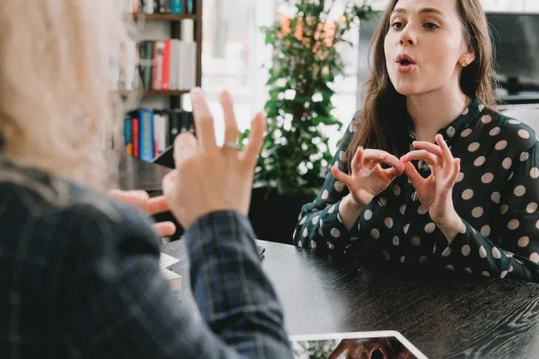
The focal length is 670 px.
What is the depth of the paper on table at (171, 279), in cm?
132.1
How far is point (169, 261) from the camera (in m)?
1.462
